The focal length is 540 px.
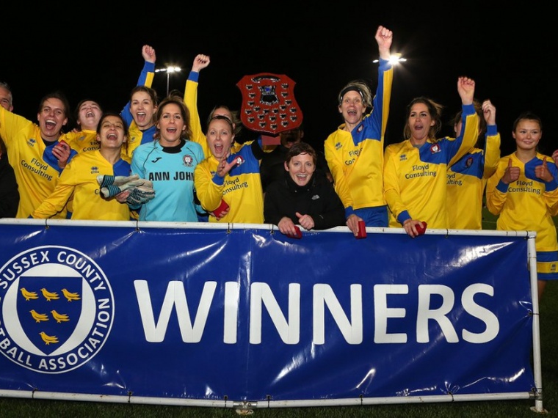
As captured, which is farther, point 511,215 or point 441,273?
point 511,215

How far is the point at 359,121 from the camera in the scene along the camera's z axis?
16.1 feet

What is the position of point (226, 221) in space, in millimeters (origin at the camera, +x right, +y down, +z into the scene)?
(-452, 104, 4597)

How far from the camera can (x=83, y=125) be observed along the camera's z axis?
17.3 feet

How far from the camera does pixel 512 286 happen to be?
12.8 feet

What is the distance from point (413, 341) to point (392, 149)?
1.91 metres

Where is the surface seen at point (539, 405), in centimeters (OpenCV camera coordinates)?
(186, 140, 384)

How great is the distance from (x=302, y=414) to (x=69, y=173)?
2.60 meters

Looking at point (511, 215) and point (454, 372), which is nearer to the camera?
point (454, 372)

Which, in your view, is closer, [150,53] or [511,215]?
[511,215]

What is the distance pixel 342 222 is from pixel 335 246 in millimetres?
227

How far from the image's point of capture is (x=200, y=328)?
143 inches

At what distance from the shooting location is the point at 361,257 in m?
3.78

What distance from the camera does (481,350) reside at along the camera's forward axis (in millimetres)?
3846

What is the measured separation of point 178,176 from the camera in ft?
14.2

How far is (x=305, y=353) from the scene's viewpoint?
12.1 ft

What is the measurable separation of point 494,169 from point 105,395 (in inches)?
152

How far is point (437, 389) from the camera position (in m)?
3.80

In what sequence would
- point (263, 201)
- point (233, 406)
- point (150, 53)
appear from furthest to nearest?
1. point (150, 53)
2. point (263, 201)
3. point (233, 406)

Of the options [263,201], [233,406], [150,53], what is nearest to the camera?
[233,406]

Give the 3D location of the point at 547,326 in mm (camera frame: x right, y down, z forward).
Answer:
(3134, 1376, 6285)

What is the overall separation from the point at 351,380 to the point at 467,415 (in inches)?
33.0

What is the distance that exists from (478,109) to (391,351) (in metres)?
2.65
